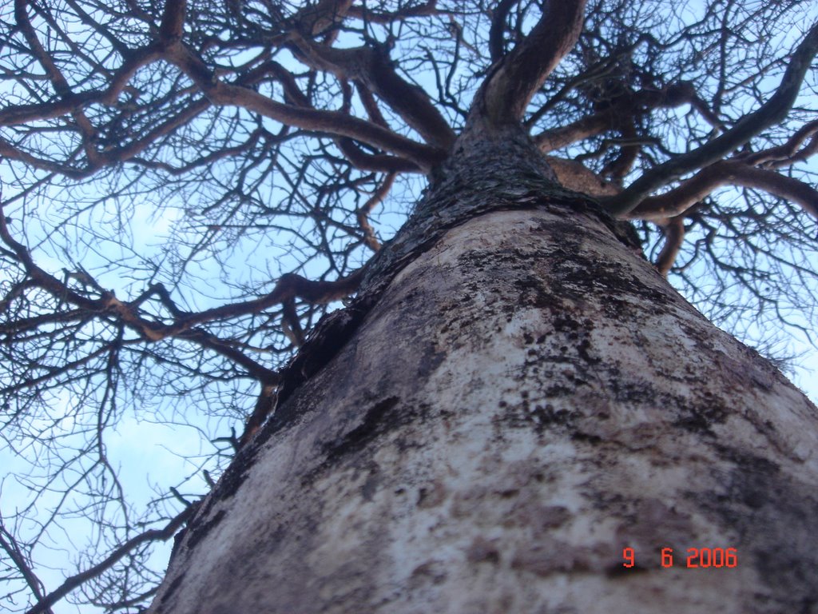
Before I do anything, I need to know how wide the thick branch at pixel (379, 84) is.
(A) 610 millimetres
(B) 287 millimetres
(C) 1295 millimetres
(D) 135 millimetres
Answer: (D) 135 millimetres
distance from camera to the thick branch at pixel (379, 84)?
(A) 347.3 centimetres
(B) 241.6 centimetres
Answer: (A) 347.3 centimetres
